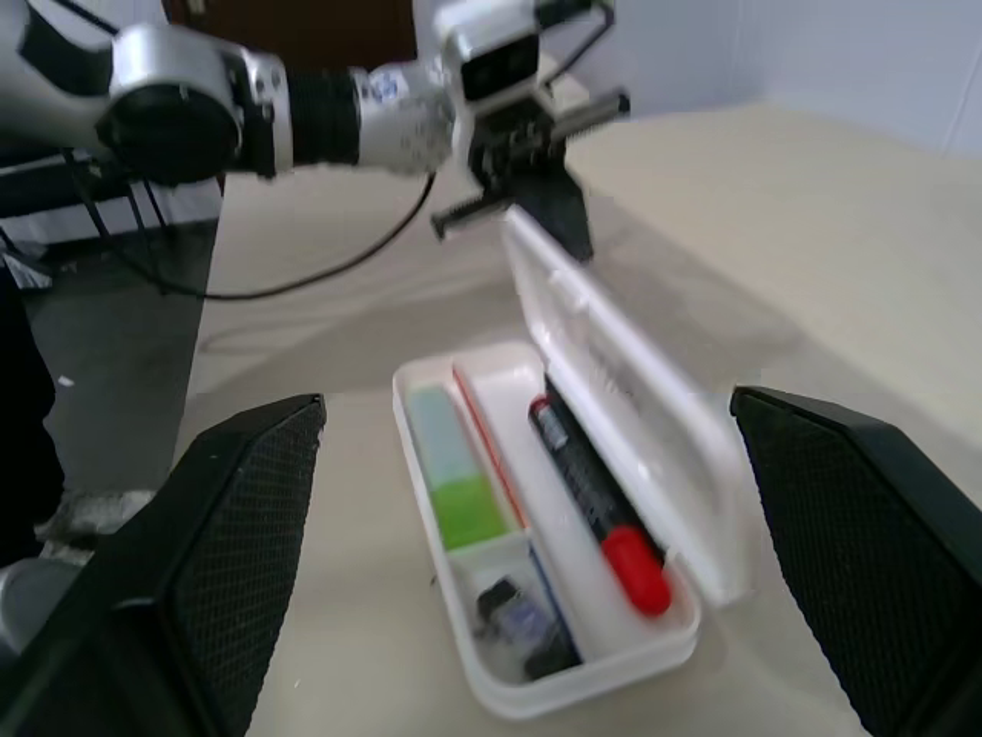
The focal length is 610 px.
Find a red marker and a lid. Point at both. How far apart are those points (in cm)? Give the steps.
Red marker: at (591, 484), depth: about 28.3 cm
Lid: at (594, 372), depth: about 29.2 cm
Offset in the image plane: about 5.2 cm
Depth offset = 29.2 - 28.3 = 0.9 cm
Distance = sqrt(offset in the image plane^2 + depth offset^2) = sqrt(5.2^2 + 0.9^2) = 5.3 cm
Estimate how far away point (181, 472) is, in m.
0.069
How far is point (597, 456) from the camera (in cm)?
29.3
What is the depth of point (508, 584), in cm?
24.8
